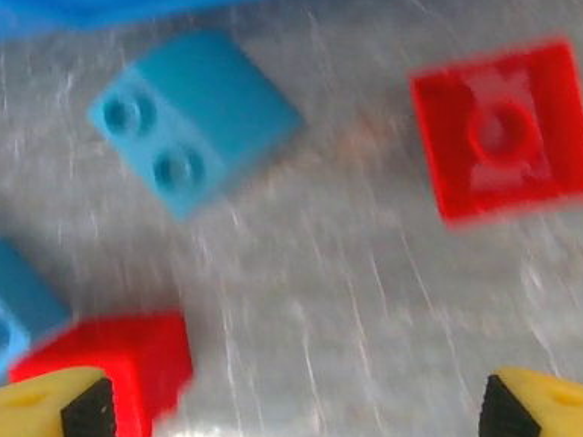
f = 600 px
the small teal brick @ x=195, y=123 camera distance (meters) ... 0.12
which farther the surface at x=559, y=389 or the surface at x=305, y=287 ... surface at x=305, y=287
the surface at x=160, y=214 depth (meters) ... 0.16
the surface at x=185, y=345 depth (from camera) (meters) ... 0.16
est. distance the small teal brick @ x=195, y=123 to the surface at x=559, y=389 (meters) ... 0.08
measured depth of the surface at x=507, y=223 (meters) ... 0.14
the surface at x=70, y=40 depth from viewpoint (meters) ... 0.16
